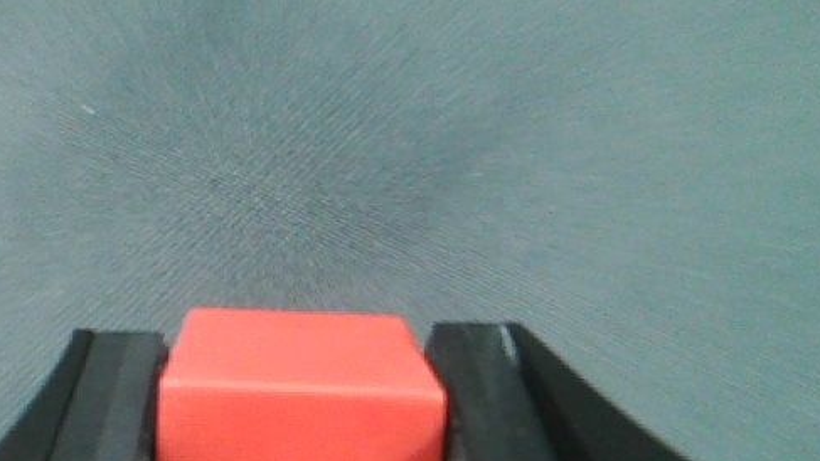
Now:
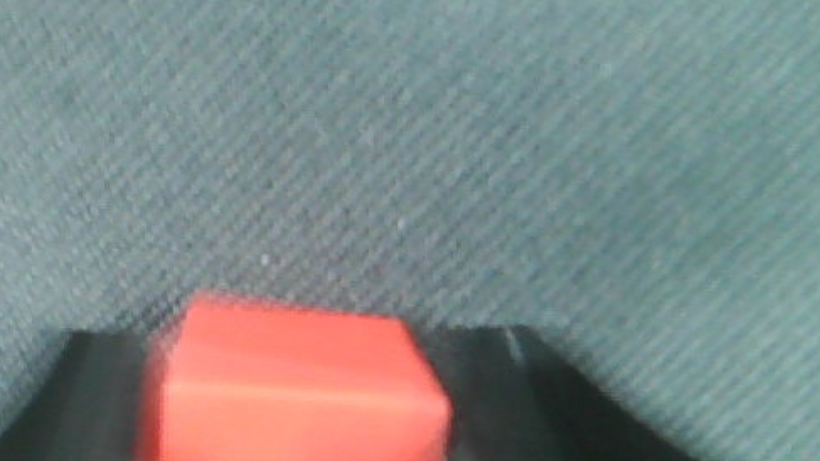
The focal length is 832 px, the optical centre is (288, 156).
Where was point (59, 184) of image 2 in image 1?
[195, 224]
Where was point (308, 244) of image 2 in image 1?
[321, 255]
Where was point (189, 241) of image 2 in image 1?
[260, 253]
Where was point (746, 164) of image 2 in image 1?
[536, 214]
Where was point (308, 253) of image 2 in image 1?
[321, 259]
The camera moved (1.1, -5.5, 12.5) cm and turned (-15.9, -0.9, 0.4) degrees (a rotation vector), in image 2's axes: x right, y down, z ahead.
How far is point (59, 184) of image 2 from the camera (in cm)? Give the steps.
In image 1: (195, 224)
Lens distortion: small
Corrected for the turn = (195, 224) rotated by (15.9, 0.9, -0.4) degrees = (207, -8)
Disparity in y = -8 - 184 = -192 px
Pixels from centre = -8 - 156 = -164 px
Depth = (focal length * move down - pixels from centre * move ahead) / disparity = (832 * (-5.5) - (-164) * 12.5) / (-192) = (-4576 - (-2050)) / (-192) = -2526 / (-192) = 13.2 cm
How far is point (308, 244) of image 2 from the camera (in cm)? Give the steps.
In image 1: (321, 255)
Lens distortion: small
Corrected for the turn = (321, 255) rotated by (15.9, 0.9, -0.4) degrees = (334, 22)
Disparity in y = 22 - 244 = -222 px
Pixels from centre = 22 - 156 = -134 px
Depth = (focal length * move down - pixels from centre * move ahead) / disparity = (832 * (-5.5) - (-134) * 12.5) / (-222) = (-4576 - (-1675)) / (-222) = -2901 / (-222) = 13.1 cm
